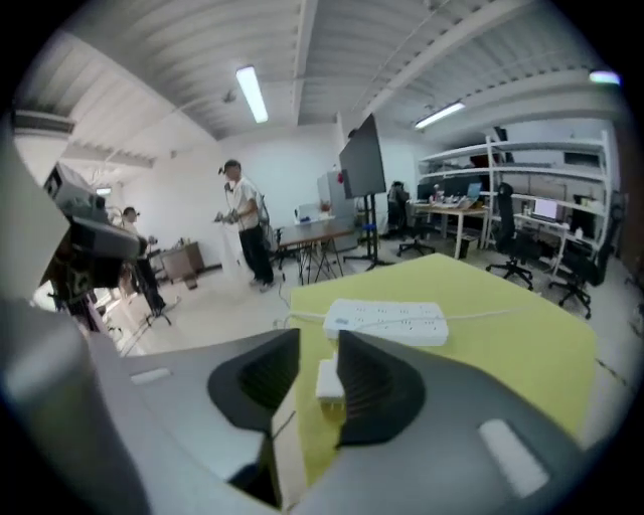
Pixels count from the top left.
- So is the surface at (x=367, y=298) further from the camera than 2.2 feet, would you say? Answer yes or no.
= No.
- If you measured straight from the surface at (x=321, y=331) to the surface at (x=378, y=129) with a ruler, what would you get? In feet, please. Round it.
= 13
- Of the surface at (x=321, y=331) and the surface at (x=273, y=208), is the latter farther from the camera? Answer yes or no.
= Yes.
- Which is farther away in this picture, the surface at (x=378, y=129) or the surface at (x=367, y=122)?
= surface at (x=378, y=129)
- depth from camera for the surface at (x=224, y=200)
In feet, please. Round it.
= 9
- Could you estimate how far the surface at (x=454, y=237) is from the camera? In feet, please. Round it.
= 9
